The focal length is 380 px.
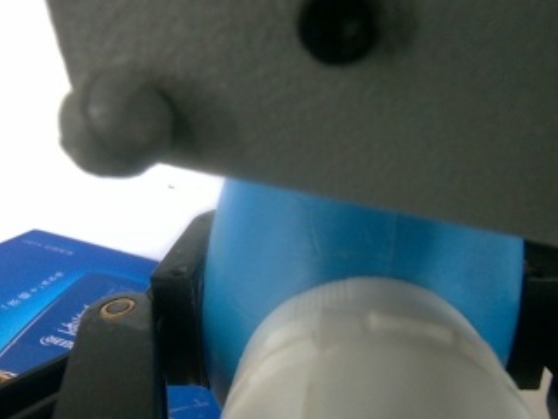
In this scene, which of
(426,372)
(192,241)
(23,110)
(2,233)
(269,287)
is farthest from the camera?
(2,233)

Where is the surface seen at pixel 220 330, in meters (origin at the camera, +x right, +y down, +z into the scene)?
(-0.011, 0.023, 0.073)

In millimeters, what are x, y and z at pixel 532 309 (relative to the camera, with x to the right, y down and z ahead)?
(49, 20, 71)

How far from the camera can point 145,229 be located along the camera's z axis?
14.29 inches

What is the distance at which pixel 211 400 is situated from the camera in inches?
9.02

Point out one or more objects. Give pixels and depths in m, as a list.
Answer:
- white cap (374, 358): 0.047 m

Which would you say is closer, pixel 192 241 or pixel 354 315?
pixel 354 315

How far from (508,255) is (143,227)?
34.2cm

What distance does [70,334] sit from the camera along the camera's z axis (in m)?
0.256

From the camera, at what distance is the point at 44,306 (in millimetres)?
276

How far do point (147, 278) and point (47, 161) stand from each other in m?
0.143

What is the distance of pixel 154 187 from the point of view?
34.9 cm

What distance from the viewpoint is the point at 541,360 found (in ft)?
0.238

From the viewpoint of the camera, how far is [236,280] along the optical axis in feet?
0.229

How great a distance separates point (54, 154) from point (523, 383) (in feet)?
1.266

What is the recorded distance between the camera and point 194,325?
0.252ft

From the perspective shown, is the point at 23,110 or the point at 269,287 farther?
the point at 23,110

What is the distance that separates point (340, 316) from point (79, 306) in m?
0.282
